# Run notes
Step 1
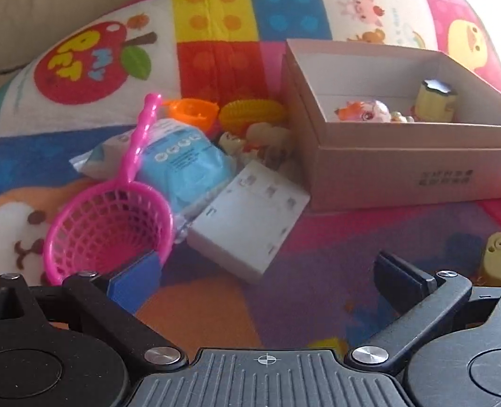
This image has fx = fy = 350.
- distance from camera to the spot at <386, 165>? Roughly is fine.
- 210 millimeters
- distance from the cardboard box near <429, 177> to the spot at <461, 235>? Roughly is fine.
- 49 millimeters
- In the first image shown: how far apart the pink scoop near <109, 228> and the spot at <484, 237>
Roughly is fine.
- 255 millimeters
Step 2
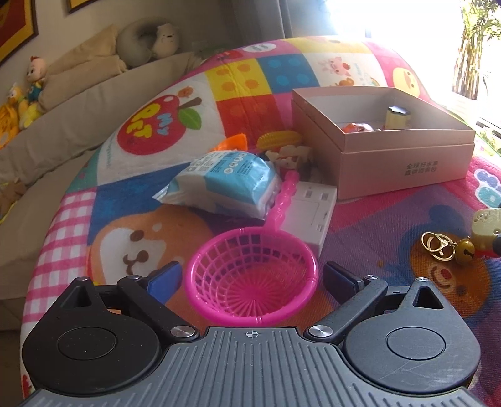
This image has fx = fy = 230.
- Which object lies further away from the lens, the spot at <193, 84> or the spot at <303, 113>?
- The spot at <193, 84>
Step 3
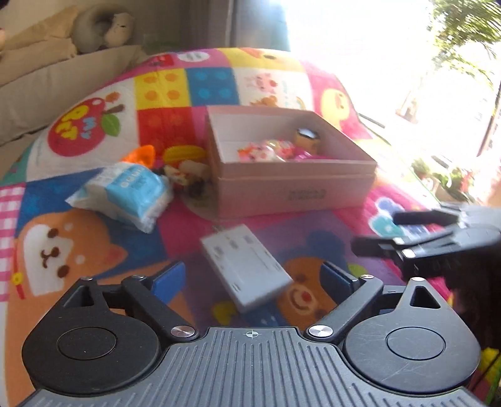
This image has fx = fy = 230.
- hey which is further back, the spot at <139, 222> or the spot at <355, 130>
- The spot at <355, 130>
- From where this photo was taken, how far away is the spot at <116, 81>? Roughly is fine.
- 349 millimeters
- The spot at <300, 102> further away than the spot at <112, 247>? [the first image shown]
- Yes
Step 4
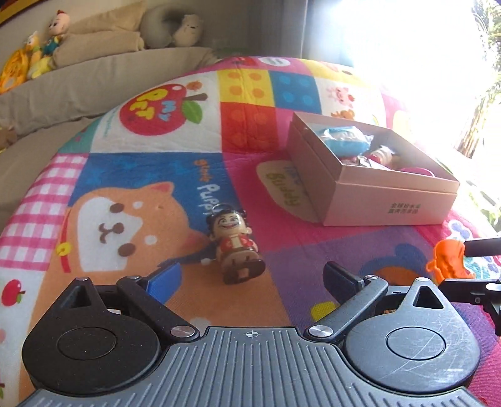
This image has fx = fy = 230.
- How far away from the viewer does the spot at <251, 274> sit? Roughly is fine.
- 164 millimeters
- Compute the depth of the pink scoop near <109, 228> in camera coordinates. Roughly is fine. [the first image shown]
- 210 millimeters
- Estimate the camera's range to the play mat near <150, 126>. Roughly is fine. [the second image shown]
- 315 millimeters
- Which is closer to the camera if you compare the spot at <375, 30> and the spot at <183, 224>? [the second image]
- The spot at <183, 224>
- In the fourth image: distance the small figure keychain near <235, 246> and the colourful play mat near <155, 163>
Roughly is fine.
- 191 millimeters
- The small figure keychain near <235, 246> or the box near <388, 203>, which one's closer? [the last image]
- The small figure keychain
